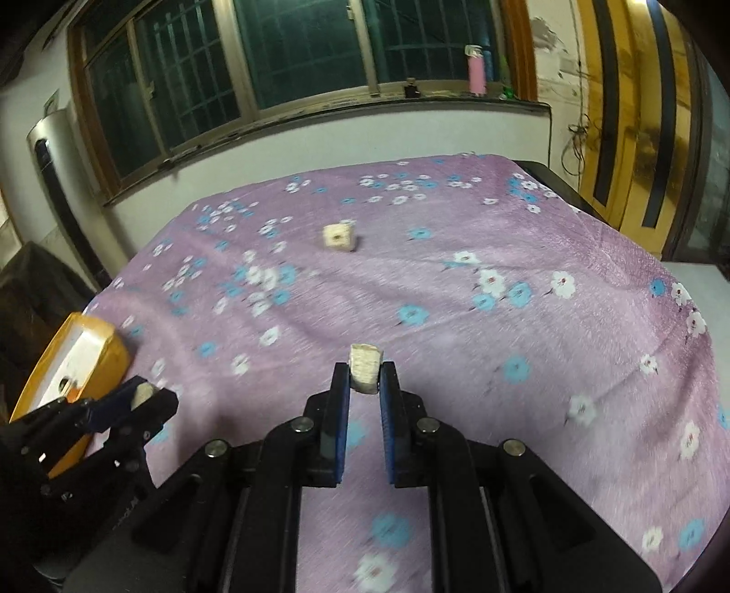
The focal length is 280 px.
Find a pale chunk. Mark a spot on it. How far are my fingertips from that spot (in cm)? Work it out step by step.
Where the fingertips would meet: pixel (363, 378), depth ≈ 12.9 cm
Pale chunk: pixel (363, 367), depth ≈ 11.6 cm
Forward = object depth - fingertip depth = 11.6 - 12.9 = -1.3 cm
Right of the fingertips ≈ 0.0 cm
Down from the fingertips ≈ -0.9 cm
Distance = √(forward² + right² + down²) = √((-1.3)² + 0.0² + (-0.9)²) = 1.6 cm
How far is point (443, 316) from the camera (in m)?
0.214
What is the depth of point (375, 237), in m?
0.314
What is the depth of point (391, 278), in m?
0.249
